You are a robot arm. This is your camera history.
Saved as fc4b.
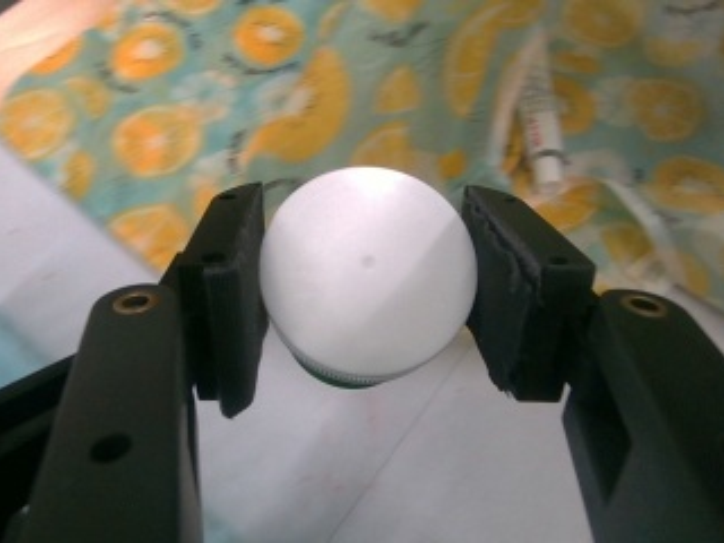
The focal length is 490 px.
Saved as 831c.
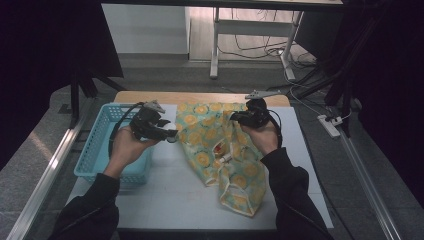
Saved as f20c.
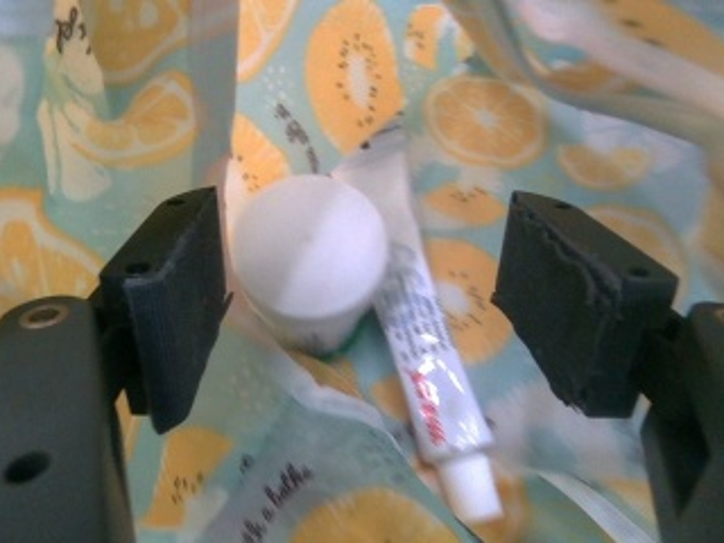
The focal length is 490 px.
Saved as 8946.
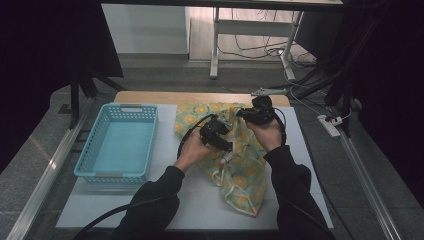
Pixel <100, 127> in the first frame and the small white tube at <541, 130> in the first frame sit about 261mm from each other.
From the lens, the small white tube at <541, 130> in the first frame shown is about 294mm away.
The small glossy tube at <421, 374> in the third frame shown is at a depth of 154mm.
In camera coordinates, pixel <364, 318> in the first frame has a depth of 79mm.
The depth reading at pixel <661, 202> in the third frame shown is 194mm.
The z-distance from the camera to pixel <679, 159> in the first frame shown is 311mm.
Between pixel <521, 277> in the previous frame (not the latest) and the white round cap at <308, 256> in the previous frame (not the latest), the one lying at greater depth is the white round cap at <308, 256> in the previous frame (not the latest).
